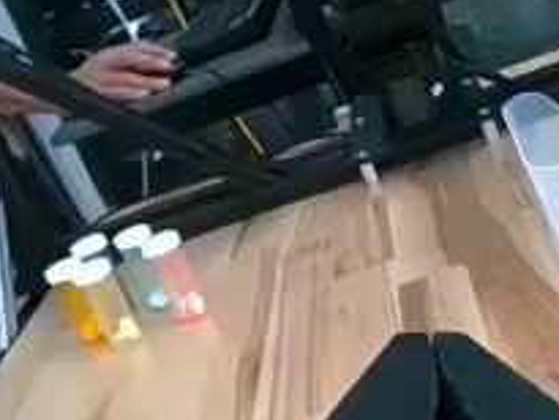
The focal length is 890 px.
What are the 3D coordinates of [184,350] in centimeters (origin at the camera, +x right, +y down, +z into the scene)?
(-6.0, 9.1, 57.8)

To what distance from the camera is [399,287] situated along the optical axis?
53.9cm

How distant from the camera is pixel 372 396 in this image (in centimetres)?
8.5

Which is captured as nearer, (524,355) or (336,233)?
(524,355)

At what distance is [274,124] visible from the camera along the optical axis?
3.627 feet

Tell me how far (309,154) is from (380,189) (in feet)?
0.355

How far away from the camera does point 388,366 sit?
94mm

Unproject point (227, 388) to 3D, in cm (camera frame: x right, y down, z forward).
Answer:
(-2.8, 10.2, 50.9)

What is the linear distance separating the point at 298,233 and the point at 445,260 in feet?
0.552

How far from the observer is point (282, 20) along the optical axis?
3.998 ft

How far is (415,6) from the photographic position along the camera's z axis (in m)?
0.692

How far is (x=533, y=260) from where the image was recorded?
0.501m

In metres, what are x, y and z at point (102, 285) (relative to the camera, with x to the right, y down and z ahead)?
(-0.120, 0.052, 0.623)

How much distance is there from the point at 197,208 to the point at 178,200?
38mm

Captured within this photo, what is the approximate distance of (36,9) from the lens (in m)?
3.794

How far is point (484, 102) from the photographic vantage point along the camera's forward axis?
73.1 centimetres

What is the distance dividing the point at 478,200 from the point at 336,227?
0.115 m

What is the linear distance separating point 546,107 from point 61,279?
36.2cm

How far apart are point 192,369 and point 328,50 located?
0.318 meters
